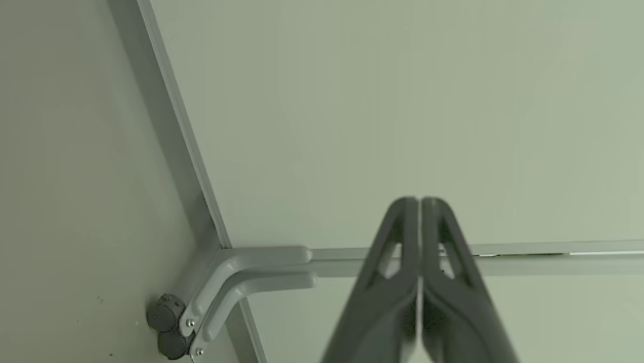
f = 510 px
From the viewpoint, the point at (306, 178) is farther than the point at (372, 1) by approximately one hundred ninety-one millimetres.
From the camera's viewpoint, the farther of the point at (258, 258) and the point at (283, 356) is the point at (283, 356).
Between the point at (360, 112) and the point at (258, 258), the distance is three hundred seventy-seven millimetres.
Looking through the camera, the point at (360, 112) is about eight hundred twenty-eight millimetres away.
The distance from the camera to the point at (267, 180) is nine hundred thirty-five millimetres.
